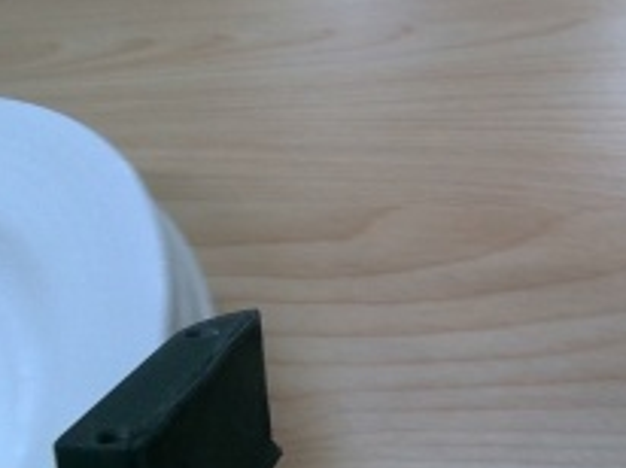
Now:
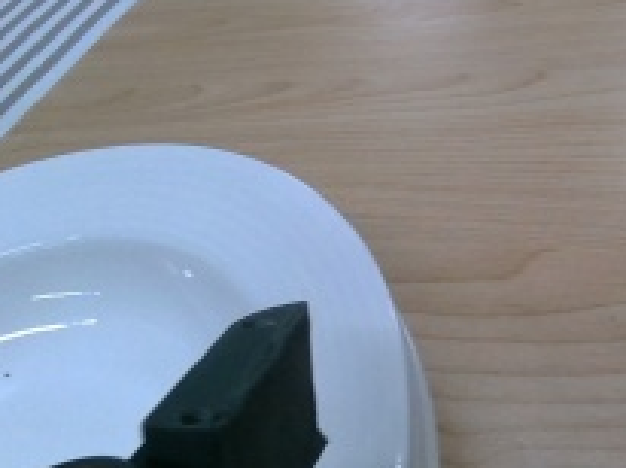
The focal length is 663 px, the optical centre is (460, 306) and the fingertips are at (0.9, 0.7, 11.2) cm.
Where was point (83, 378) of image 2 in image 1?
out of view
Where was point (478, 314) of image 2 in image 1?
[314, 275]
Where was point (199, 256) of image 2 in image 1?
[2, 224]
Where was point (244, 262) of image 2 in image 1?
[43, 235]
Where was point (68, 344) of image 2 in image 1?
out of view
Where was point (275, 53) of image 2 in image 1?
[139, 8]
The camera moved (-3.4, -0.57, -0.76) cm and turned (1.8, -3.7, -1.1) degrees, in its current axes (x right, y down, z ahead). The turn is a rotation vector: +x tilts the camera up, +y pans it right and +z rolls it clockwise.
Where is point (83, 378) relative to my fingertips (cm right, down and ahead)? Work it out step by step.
In image 1: out of view, so can't triangulate
Estimated depth: about 18.0 cm
Right of the camera = (x - centre x) * depth / focal length = (83 - 460) * 18.0 / 663 = -10.2 cm
Down from the camera = (y - centre y) * depth / focal length = (378 - 306) * 18.0 / 663 = 2.0 cm
From the fingertips = (right, down, depth) - fingertips = (-10.2, 2.0, 18.0) - (0.9, 0.7, 11.2) = (-11.1, 1.3, 6.8) cm
Between the fingers? no
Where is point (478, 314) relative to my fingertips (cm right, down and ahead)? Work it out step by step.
In image 1: (314, 275)
Lens distortion: small
With the camera's turn undone = (314, 275) rotated by (-1.8, 3.7, 1.1) degrees = (359, 294)
Shift in x = 359 - 478 = -119 px
Pixels from centre = 359 - 460 = -101 px
Depth = (focal length * move right - pixels from centre * move ahead) / shift = (663 * (-3.4) - (-101) * (-0.76)) / (-119) = (-2254.2 - 76.76) / (-119) = -2330.96 / (-119) = 19.6 cm
Right of the camera = (x - centre x) * depth / focal length = (478 - 460) * 19.6 / 663 = 0.5 cm
Down from the camera = (y - centre y) * depth / focal length = (314 - 306) * 19.6 / 663 = 0.2 cm
From the fingertips = (right, down, depth) - fingertips = (0.5, 0.2, 19.6) - (0.9, 0.7, 11.2) = (-0.4, -0.5, 8.4) cm
Between the fingers? no
